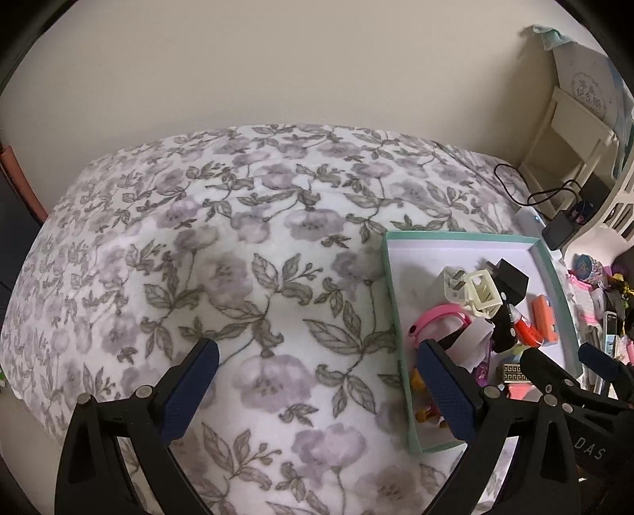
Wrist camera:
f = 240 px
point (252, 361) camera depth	21.8 centimeters.
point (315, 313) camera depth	24.5 centimeters.
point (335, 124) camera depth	45.8 centimeters.
